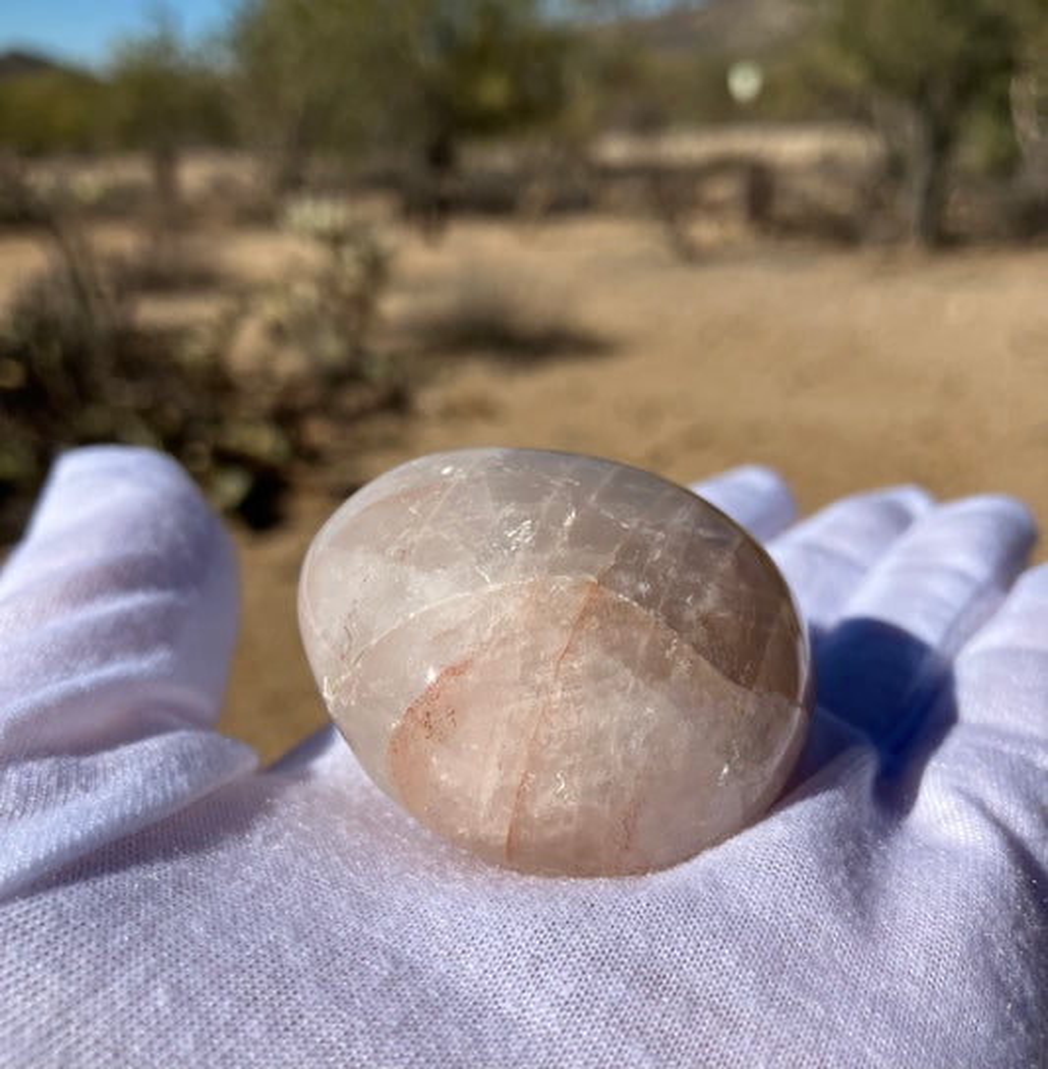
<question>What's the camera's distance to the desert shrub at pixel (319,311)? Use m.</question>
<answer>approximately 4.30 m</answer>
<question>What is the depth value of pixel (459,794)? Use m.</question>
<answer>approximately 2.05 m</answer>
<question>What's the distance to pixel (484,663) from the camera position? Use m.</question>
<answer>approximately 2.03 m</answer>
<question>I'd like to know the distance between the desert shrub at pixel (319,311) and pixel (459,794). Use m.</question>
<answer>approximately 2.56 m</answer>
